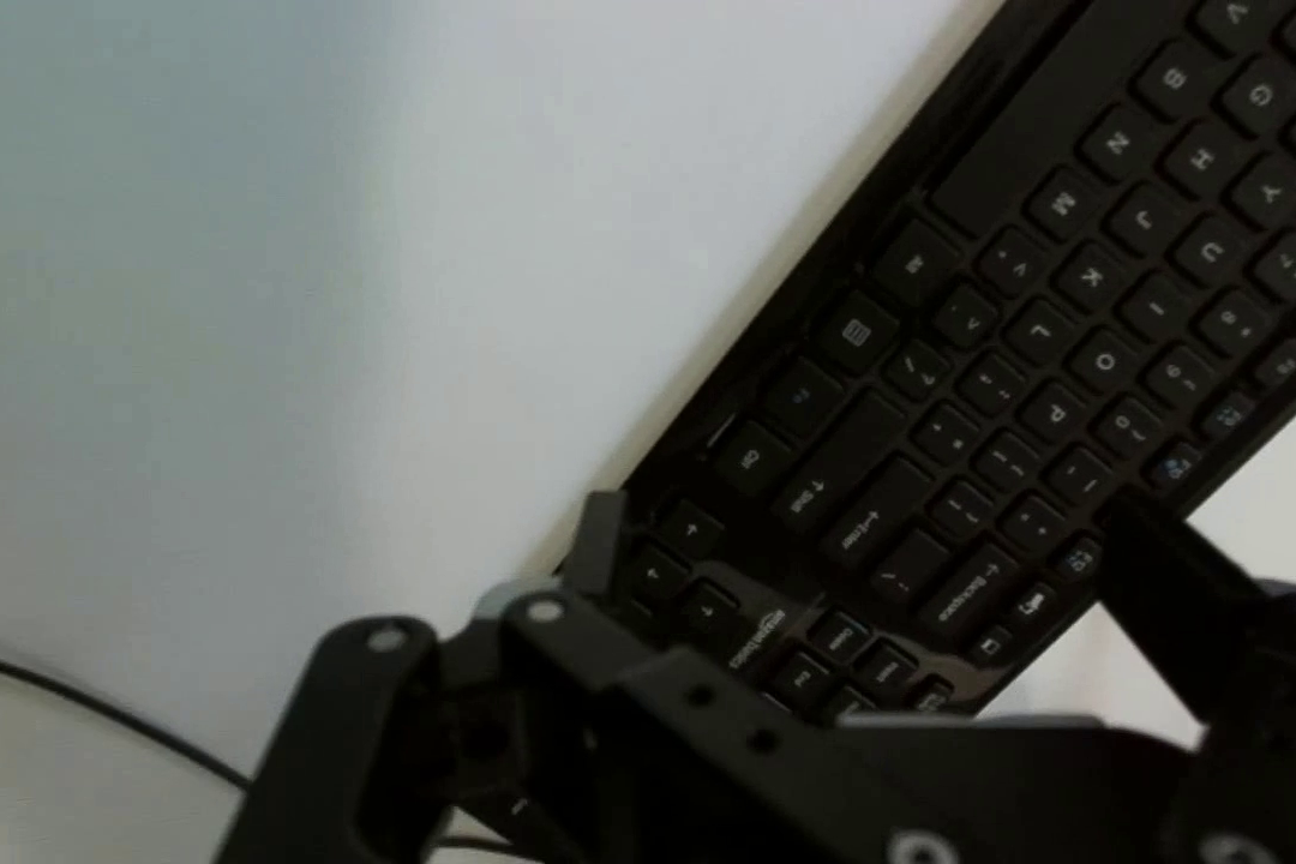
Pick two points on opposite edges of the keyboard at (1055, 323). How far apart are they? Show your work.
Real size ≈ 13.4 cm
Edge pixels: (870, 175), (1237, 469)
Apparent size = √((1237 − 870)² + (469 − 175)²) = 470 px
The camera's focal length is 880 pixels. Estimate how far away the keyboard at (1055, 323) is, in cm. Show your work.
Depth = focal length × real size ÷ apparent size = 880 × 13.4 ÷ 470 = 25.1 cm
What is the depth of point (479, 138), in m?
0.239
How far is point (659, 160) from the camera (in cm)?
24.1
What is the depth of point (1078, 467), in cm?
25.0
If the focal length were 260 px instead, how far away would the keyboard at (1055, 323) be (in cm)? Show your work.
Depth = focal length × real size ÷ apparent size = 260 × 13.4 ÷ 470 = 7.4 cm
